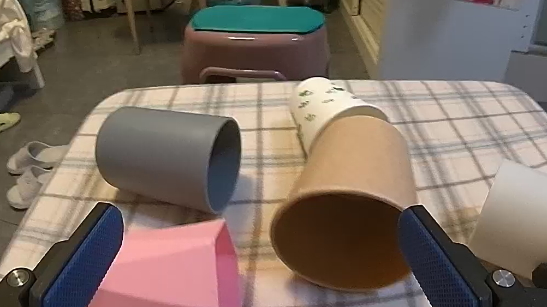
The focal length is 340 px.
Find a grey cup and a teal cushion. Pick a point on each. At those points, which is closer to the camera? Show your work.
Grey cup: at (167, 155), depth ≈ 21.6 cm
Teal cushion: at (237, 19), depth ≈ 74.4 cm
Comparison: 21.6 < 74.4
Closer: grey cup
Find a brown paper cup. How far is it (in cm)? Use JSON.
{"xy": [333, 232], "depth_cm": 21.4}
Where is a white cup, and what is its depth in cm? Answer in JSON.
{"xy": [319, 101], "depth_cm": 26.2}
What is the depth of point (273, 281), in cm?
19.5
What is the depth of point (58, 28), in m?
2.321
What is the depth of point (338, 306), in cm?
17.6
